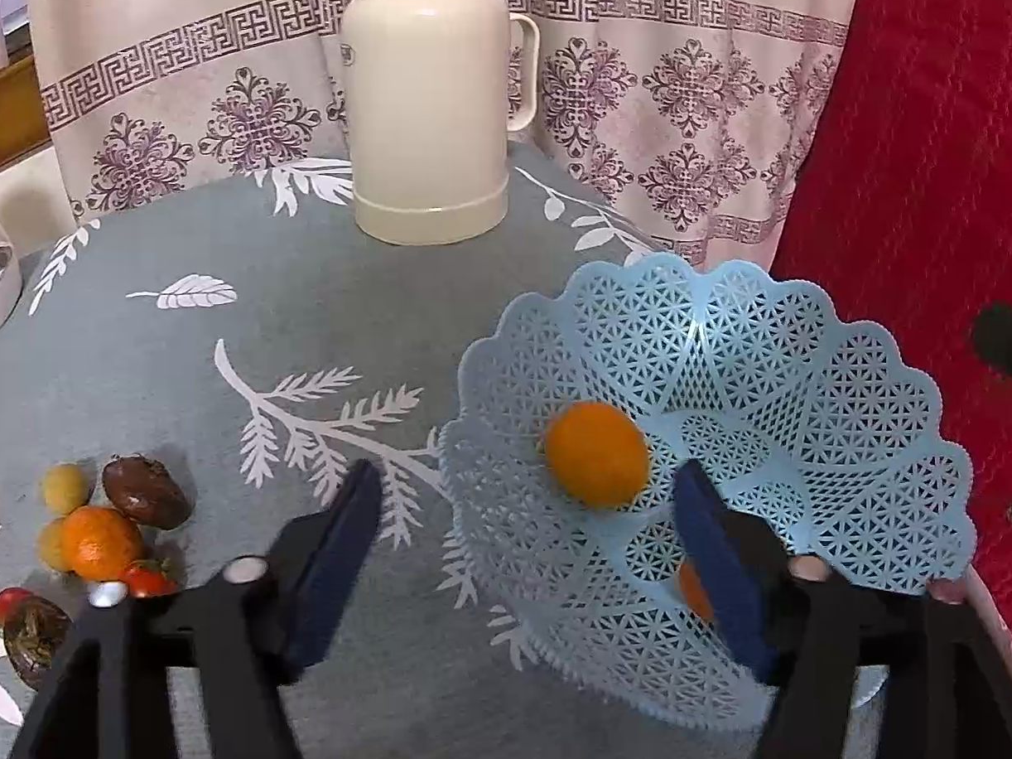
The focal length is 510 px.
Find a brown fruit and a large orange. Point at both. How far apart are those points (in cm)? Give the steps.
Brown fruit: pixel (143, 490), depth ≈ 16.4 cm
Large orange: pixel (596, 454), depth ≈ 19.0 cm
Gap across the image ≈ 18.9 cm
Depth gap = 19.0 - 16.4 = 2.6 cm
Distance = sqrt(gap across the image^2 + depth gap^2) = sqrt(18.9^2 + 2.6^2) = 19.1 cm
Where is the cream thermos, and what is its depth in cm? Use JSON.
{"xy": [425, 102], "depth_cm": 30.4}
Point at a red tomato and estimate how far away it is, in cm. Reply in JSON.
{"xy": [147, 578], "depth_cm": 14.2}
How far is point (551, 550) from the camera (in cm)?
17.5
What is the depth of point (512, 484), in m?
0.185
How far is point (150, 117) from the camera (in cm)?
41.0
